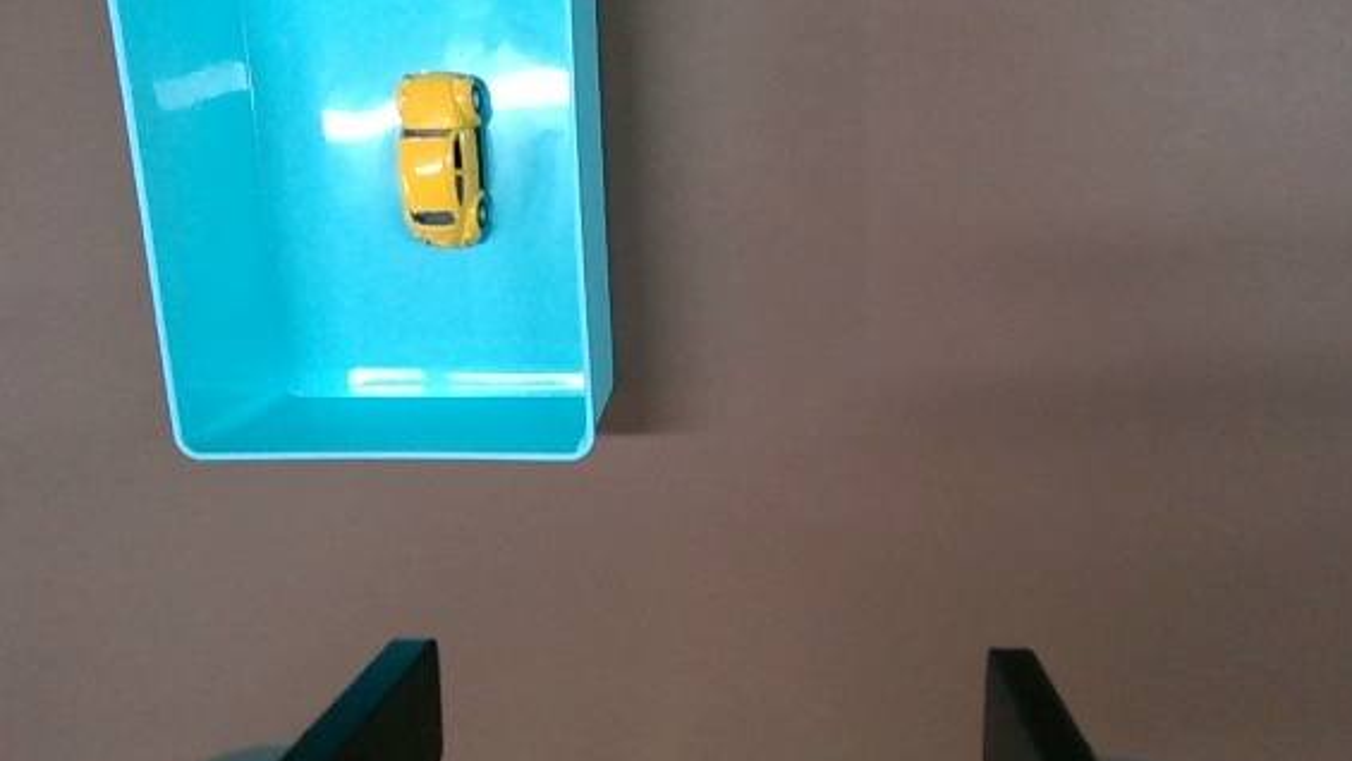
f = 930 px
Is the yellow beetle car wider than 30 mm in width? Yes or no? Yes
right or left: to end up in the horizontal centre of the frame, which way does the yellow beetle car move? Right
